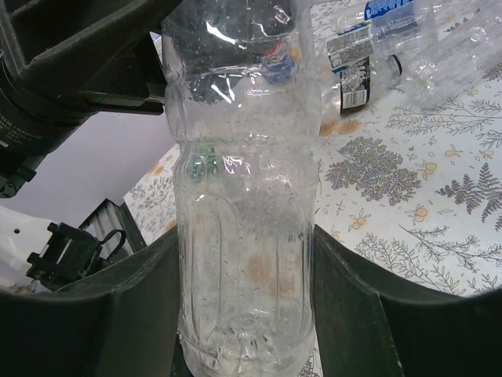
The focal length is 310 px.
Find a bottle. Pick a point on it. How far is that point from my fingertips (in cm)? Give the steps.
Where the fingertips would meet: pixel (248, 231), depth ≈ 14.9 cm
Bottle: pixel (449, 67), depth ≈ 37.7 cm
Forward = object depth − fingertip depth = 37.7 − 14.9 = 22.8 cm
Right of the fingertips ≈ 24.6 cm
Down from the fingertips ≈ -17.3 cm
Total distance = √(forward² + right² + down²) = √(22.8² + 24.6² + (-17.3)²) = 37.7 cm
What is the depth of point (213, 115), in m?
0.113
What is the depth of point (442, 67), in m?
0.370
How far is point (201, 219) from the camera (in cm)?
11.6
